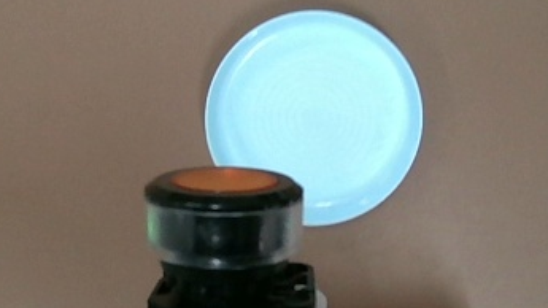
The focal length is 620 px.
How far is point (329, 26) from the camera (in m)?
0.516
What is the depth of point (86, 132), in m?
0.564
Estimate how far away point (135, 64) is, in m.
0.545
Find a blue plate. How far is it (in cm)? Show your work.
Pixel: (315, 100)
Opposite edges: (231, 51), (407, 171)
Span in pixels = √((407 - 231)² + (171 - 51)²) = 213 px
Actual span ≈ 18.4 cm
Depth = focal length · actual span / span in pixels = 620 · 18.4 / 213 = 53.6 cm
